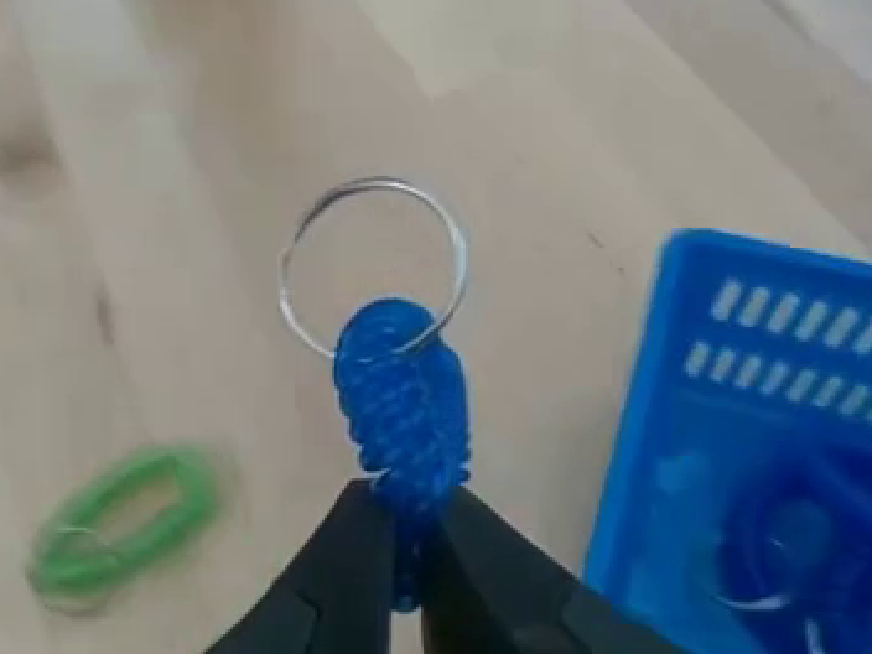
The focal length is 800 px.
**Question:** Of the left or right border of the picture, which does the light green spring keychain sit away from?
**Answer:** Right

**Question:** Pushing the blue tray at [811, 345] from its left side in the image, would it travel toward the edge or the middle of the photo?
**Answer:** The edge

